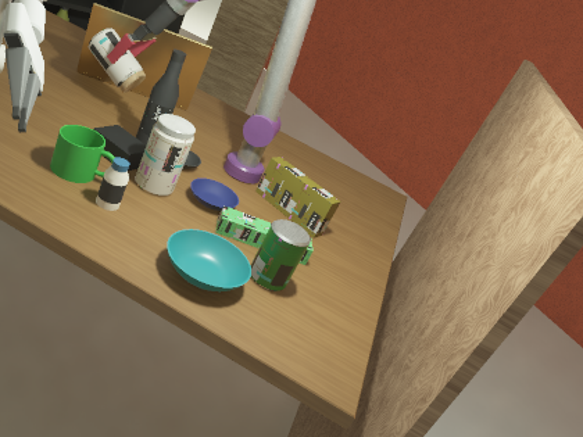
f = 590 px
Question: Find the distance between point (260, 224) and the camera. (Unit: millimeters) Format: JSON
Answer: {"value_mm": 1169}

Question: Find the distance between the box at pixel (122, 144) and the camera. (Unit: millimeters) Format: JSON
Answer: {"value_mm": 1182}

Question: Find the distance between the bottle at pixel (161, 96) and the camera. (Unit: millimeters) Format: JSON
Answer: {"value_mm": 1235}

